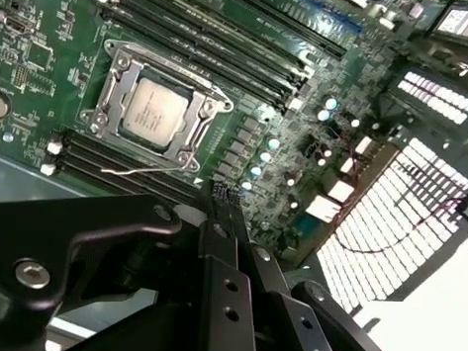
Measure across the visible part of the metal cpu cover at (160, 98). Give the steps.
Physical size ~ 7.1 cm
Edges: (141, 150), (174, 62)
Size in the image = sqrt((174 - 141)**2 + (150 - 62)**2) = 94 px
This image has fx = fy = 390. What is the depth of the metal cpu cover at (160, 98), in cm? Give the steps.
Distance from the camera = focal length * physical size / size in the image = 390 * 7.1 / 94 = 29.5 cm
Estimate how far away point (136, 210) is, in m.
0.108
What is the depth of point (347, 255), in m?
0.279
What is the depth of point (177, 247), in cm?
11.3
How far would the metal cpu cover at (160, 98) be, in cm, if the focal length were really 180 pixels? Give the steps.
Distance from the camera = focal length * physical size / size in the image = 180 * 7.1 / 94 = 13.6 cm
